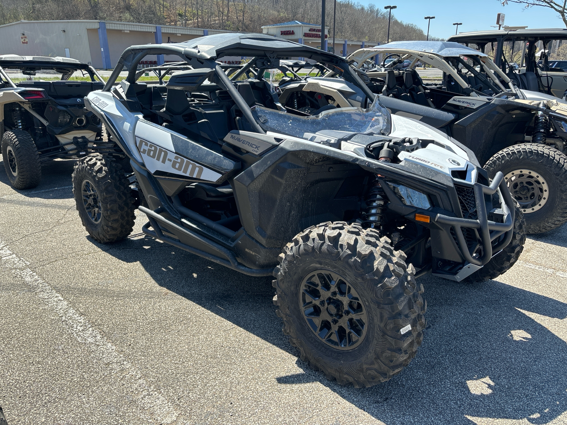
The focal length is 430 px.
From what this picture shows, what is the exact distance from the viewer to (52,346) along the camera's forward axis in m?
3.00

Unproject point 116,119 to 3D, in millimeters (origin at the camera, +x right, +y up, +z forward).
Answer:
(-1565, 871, 4051)

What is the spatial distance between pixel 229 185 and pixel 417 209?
4.91 feet

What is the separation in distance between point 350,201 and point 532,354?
63.3 inches

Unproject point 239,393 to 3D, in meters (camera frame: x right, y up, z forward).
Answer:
(-0.26, -1.06, 2.54)

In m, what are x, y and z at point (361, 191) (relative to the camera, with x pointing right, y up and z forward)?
(0.60, 0.16, 3.33)

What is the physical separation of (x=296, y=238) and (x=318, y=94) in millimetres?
3547

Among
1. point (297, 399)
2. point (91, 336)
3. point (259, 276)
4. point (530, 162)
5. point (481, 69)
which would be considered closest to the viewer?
point (297, 399)

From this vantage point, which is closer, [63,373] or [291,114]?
[63,373]

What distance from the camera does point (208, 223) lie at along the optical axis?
350 cm

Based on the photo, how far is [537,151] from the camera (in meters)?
4.82

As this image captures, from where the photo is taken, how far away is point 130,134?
153 inches

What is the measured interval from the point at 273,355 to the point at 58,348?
1483mm

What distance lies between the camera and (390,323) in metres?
2.27

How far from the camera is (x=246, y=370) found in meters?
2.74

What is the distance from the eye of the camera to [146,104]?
4496 mm

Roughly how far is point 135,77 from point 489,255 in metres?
3.62

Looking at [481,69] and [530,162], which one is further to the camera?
[481,69]

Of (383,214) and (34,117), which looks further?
(34,117)

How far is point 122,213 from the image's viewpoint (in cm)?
443

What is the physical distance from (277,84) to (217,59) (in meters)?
4.10

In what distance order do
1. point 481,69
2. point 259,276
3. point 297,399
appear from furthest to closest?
point 481,69, point 259,276, point 297,399

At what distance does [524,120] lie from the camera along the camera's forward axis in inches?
225
